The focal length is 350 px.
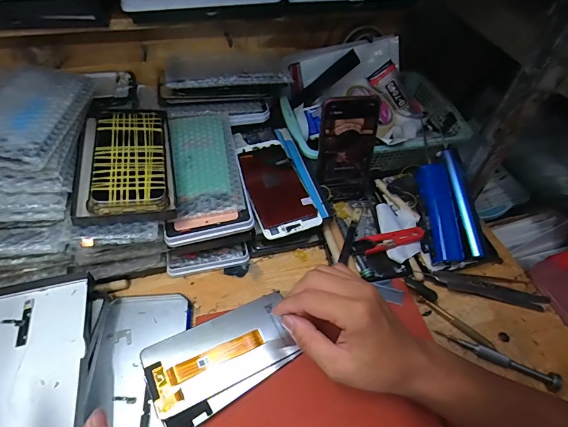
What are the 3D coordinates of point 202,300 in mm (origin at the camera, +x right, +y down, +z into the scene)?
(-96, 102, 411)

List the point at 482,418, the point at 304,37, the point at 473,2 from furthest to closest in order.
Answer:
the point at 304,37
the point at 473,2
the point at 482,418

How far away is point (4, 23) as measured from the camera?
0.36 metres

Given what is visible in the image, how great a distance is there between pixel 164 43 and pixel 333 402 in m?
0.50

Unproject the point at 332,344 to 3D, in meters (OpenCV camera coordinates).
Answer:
(0.042, 0.114, 0.306)

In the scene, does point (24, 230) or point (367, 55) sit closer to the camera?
point (24, 230)

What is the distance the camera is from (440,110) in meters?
0.55

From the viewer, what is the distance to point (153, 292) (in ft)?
1.36

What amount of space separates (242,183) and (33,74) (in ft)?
0.85

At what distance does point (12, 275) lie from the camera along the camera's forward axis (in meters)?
0.37

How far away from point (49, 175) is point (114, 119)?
0.12 meters

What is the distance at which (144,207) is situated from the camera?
14.10 inches

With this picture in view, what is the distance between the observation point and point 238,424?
1.086 ft

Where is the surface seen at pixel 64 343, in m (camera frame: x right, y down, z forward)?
(-0.211, 0.125, 0.338)

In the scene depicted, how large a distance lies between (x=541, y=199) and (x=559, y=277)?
0.828ft

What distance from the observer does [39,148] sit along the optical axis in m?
0.32

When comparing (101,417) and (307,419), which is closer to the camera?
(101,417)

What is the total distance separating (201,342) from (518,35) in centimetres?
46.3

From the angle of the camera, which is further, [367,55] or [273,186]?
[367,55]

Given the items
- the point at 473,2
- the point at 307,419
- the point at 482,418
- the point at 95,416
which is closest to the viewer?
the point at 95,416

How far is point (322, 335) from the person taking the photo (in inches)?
12.21

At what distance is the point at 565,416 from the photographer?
0.29m

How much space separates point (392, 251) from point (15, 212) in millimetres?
404
